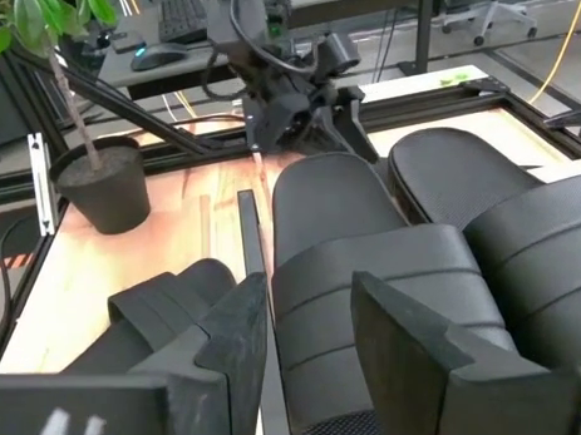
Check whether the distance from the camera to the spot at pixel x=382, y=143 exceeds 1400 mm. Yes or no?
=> No.
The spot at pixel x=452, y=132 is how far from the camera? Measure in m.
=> 0.31
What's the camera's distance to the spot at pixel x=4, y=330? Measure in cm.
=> 45
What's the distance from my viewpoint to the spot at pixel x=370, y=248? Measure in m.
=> 0.18
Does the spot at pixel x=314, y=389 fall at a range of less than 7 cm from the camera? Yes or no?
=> No.
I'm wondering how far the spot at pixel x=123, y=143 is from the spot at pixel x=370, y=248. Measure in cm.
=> 50
